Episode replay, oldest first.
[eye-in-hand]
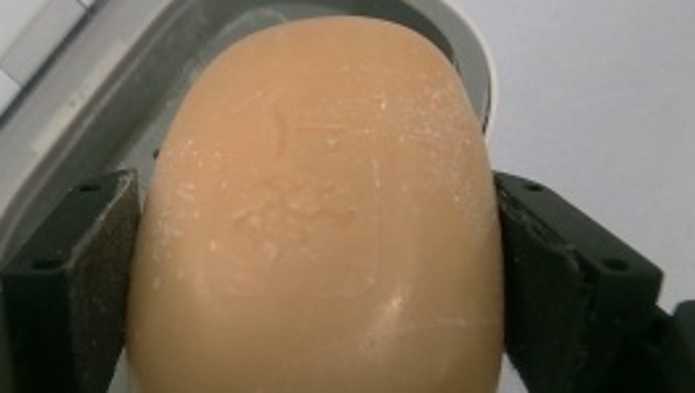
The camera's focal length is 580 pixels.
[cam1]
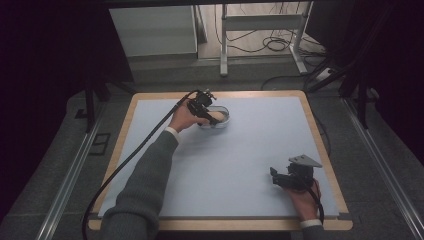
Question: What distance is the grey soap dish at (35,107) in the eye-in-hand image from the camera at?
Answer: Around 10.9 cm

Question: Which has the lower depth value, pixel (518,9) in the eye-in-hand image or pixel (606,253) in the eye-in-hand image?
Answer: Pixel (606,253) in the eye-in-hand image

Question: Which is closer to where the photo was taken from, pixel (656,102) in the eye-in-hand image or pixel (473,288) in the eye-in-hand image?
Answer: Pixel (473,288) in the eye-in-hand image

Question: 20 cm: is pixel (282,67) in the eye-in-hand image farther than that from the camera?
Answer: No

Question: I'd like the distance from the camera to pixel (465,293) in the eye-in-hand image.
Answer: Around 8.3 cm

